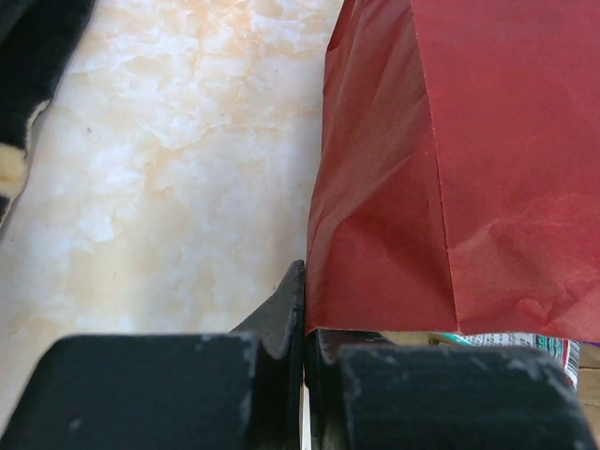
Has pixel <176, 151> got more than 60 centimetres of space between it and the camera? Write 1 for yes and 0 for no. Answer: 0
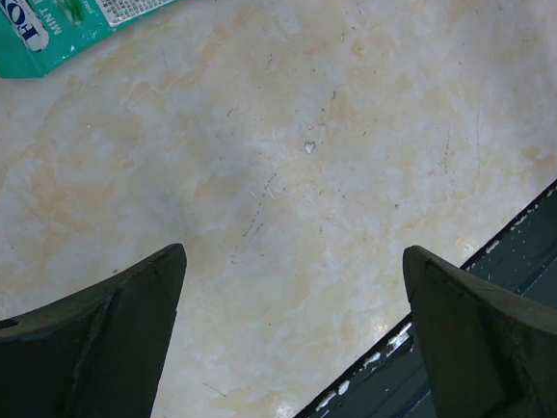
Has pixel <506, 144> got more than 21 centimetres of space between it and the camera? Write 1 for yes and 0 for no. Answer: 1
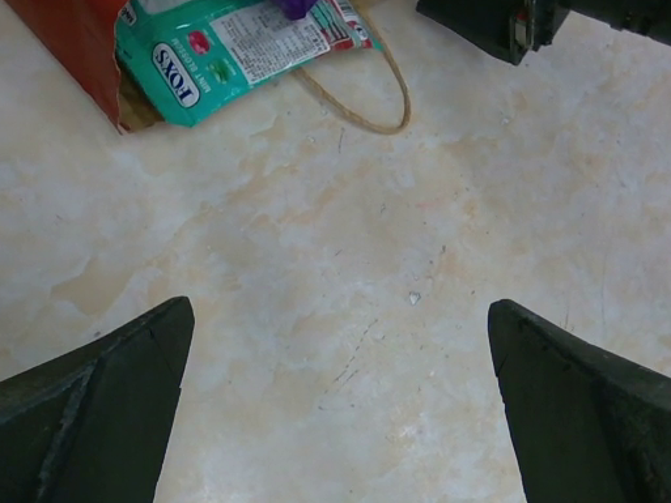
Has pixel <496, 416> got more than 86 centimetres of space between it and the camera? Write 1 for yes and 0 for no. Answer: 0
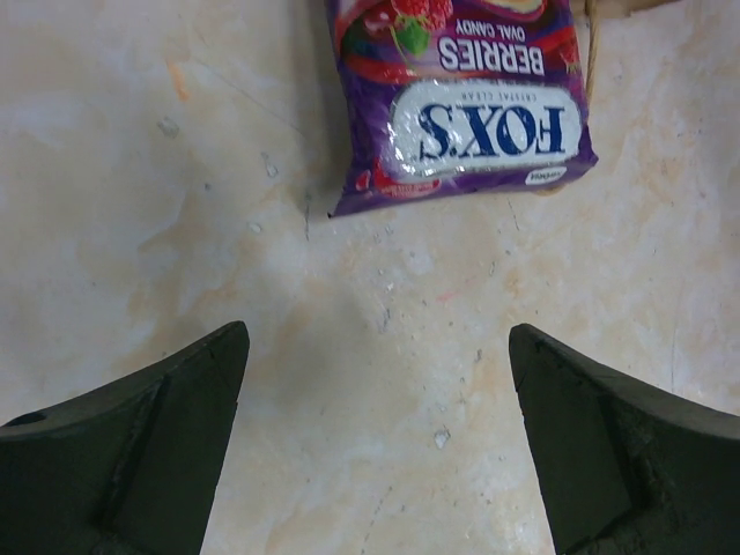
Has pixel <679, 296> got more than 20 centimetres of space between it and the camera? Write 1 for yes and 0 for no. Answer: 1
